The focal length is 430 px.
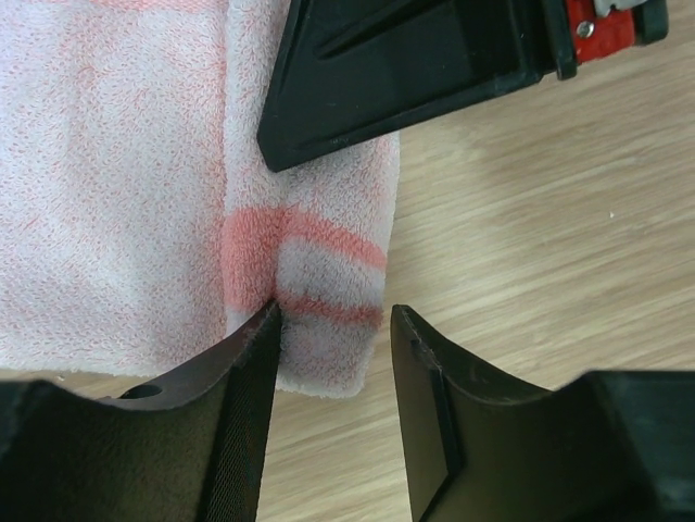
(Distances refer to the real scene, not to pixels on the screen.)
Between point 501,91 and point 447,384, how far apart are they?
0.06m

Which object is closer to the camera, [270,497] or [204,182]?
[204,182]

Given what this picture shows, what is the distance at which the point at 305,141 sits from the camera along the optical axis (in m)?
0.12

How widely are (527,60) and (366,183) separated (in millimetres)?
66

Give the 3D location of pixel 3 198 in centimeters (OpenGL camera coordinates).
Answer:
(-11.1, 2.1, -13.6)

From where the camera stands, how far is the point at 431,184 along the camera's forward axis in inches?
6.23

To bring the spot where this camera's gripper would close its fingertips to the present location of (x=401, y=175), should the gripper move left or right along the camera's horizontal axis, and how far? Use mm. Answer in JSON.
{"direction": "right", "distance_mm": 23}

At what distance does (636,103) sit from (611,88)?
1.2 cm

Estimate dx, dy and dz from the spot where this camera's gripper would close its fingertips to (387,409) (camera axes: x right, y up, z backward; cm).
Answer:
(1.9, -4.0, -2.2)

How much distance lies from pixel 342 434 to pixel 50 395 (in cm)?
15.0

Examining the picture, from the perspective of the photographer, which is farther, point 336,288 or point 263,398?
point 336,288

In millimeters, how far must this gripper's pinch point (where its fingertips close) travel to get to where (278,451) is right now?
65

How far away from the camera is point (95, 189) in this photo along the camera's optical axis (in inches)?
5.41

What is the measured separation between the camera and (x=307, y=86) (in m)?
0.11

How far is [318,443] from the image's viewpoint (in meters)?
0.17

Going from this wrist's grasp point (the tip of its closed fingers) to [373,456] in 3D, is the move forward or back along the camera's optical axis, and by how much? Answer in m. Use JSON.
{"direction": "forward", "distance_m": 0.025}

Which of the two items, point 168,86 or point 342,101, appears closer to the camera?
point 342,101

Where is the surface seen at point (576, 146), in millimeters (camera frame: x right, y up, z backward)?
(87, 45, -162)

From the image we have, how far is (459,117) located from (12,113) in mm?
149

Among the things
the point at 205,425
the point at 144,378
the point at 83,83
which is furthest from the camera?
the point at 144,378

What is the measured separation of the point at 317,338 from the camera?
143 millimetres

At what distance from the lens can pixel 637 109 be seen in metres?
0.16

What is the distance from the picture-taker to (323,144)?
4.59 inches

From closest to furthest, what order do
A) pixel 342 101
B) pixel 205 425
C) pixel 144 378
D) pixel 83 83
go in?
pixel 205 425, pixel 342 101, pixel 83 83, pixel 144 378

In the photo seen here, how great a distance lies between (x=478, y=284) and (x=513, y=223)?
0.088 feet

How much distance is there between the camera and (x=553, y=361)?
0.577 feet

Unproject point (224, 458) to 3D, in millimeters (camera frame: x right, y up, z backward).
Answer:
(-22, -34, -74)
